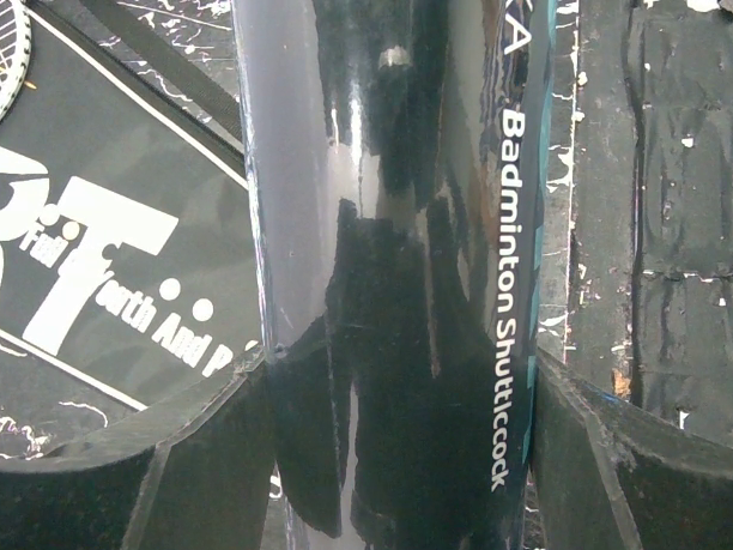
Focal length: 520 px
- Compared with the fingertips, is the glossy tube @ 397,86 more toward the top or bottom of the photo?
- top
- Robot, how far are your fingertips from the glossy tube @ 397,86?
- 82 millimetres
